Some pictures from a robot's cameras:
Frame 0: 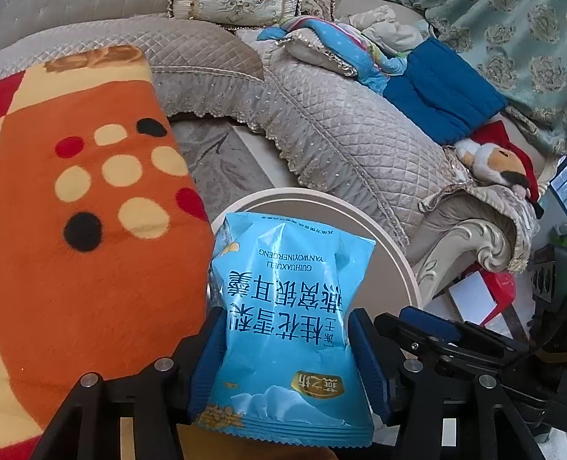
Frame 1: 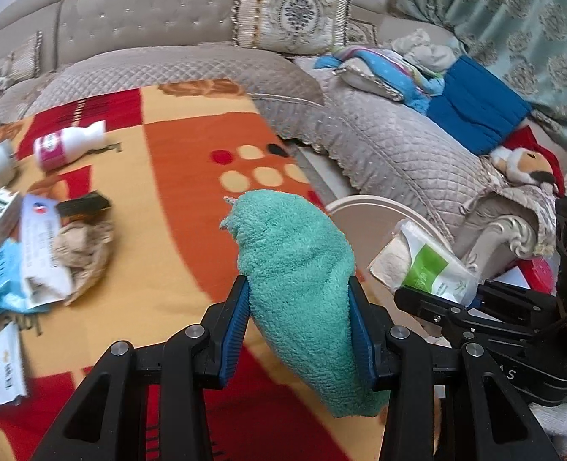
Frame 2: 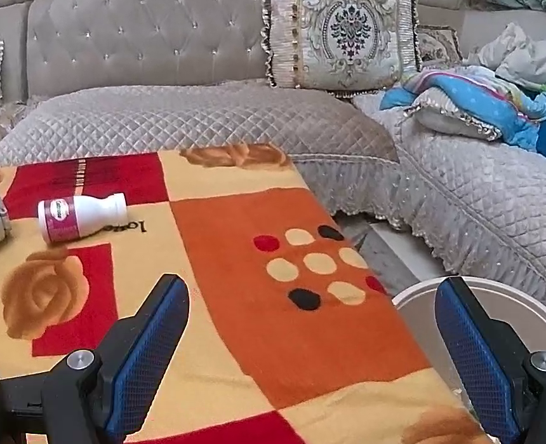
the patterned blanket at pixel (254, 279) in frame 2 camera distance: 0.384 m
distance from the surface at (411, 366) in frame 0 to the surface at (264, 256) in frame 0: 0.079 m
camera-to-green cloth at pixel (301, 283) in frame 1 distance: 0.103 m
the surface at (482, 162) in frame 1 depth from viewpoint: 0.752 m
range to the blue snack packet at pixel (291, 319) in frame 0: 0.108 m
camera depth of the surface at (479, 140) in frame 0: 0.774 m
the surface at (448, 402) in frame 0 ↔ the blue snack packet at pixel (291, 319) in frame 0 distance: 0.071 m
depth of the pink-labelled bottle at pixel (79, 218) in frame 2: 0.408 m
